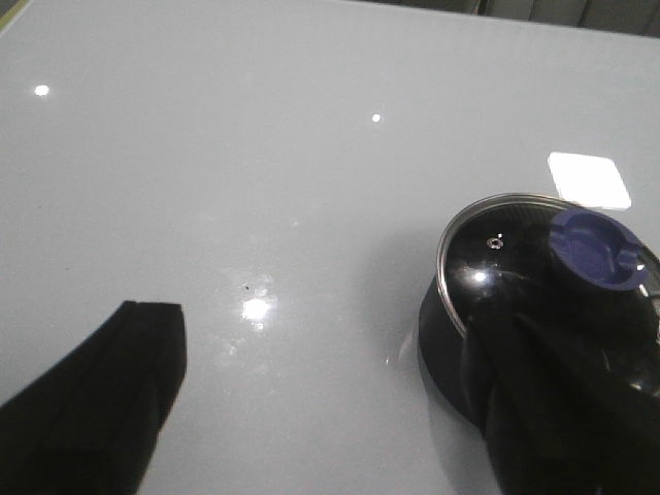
The camera sees the spot at pixel (553, 455) at a depth of 7 cm.
The depth at the spot at pixel (631, 38) is 78 cm.
Between the spot at pixel (434, 96) and the spot at pixel (375, 443), the object deeper in the scene is the spot at pixel (434, 96).
In this image, the depth of the spot at pixel (375, 341) is roughly 40 cm.
Of the spot at pixel (332, 202) and the spot at pixel (54, 272), the one sitting further away is the spot at pixel (332, 202).
The estimated distance from the spot at pixel (375, 341) to the spot at pixel (375, 443) is 8 cm.
